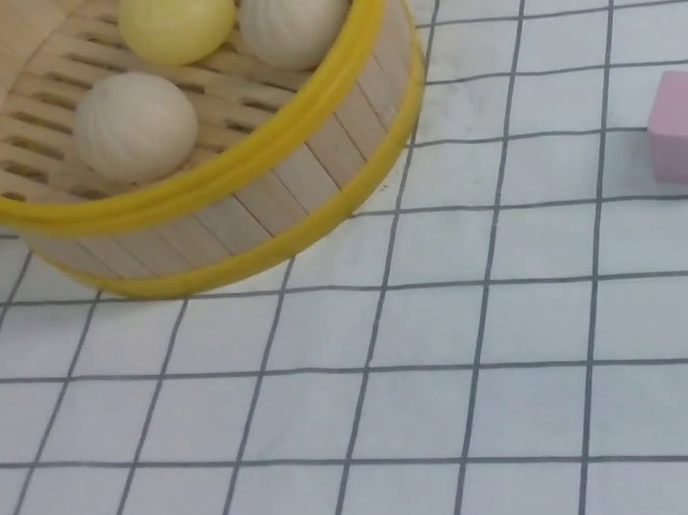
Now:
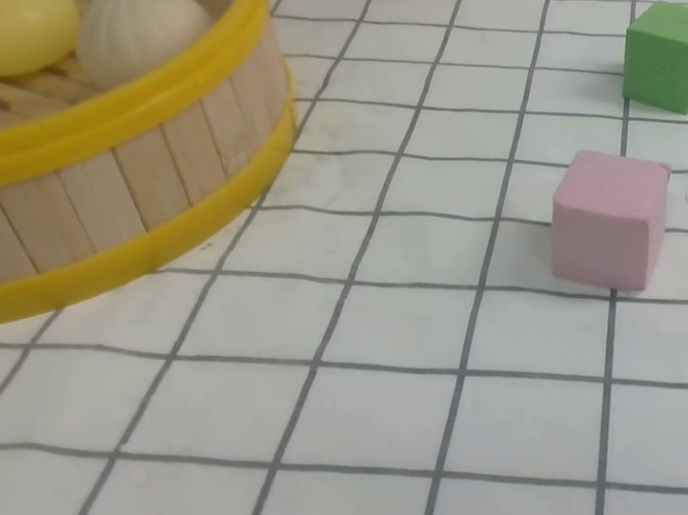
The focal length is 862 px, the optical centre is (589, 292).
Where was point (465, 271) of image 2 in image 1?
[584, 186]
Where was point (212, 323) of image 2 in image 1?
[406, 256]
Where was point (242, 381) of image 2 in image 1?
[437, 302]
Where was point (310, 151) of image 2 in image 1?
[440, 82]
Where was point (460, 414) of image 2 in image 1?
[599, 313]
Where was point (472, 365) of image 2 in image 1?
[601, 271]
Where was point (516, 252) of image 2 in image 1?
[623, 162]
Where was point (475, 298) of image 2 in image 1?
[595, 210]
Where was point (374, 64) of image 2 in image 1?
out of view
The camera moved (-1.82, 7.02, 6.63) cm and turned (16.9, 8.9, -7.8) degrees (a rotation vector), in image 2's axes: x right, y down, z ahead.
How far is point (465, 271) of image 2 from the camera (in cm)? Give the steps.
In image 1: (584, 186)
Lens distortion: small
Without the rotation = (584, 186) rotated by (-16.9, -8.9, 7.8) degrees = (445, 433)
Disparity in y = 433 − 271 = 162 px
Pixels from centre = 433 − 292 = 141 px
Depth = (focal length × move down − pixels from centre × move ahead) ÷ disparity = (862 × 7.02 − 141 × 6.63) ÷ 162 = (6051.24 − 934.83) ÷ 162 = 5116.41 ÷ 162 = 31.6 cm
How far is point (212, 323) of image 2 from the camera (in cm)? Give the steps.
In image 1: (406, 256)
Lens distortion: small
Without the rotation = (406, 256) rotated by (-16.9, -8.9, 7.8) degrees = (241, 483)
Disparity in y = 483 − 323 = 160 px
Pixels from centre = 483 − 292 = 191 px
Depth = (focal length × move down − pixels from centre × move ahead) ÷ disparity = (862 × 7.02 − 191 × 6.63) ÷ 160 = (6051.24 − 1266.33) ÷ 160 = 4784.91 ÷ 160 = 29.9 cm
